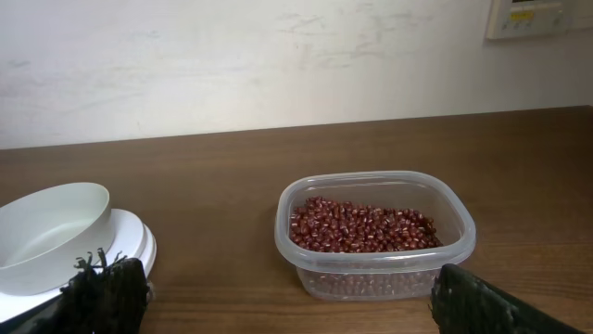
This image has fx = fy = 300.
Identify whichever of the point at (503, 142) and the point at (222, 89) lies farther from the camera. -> the point at (222, 89)
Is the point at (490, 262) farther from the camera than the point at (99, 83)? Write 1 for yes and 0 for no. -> 0
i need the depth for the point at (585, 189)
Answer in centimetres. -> 36.9 cm
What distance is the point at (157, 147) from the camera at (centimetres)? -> 60.1 cm
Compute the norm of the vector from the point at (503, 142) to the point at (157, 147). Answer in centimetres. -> 62.8 cm
